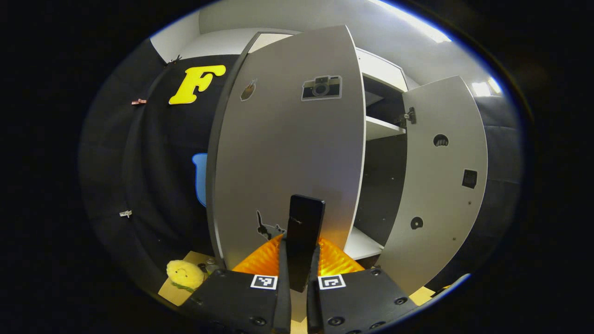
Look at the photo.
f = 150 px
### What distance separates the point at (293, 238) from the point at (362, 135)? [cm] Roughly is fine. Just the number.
12

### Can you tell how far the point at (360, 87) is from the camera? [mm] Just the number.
126

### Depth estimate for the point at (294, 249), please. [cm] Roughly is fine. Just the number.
12

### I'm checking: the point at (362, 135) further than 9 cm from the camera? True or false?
True

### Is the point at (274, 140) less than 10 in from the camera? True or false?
True

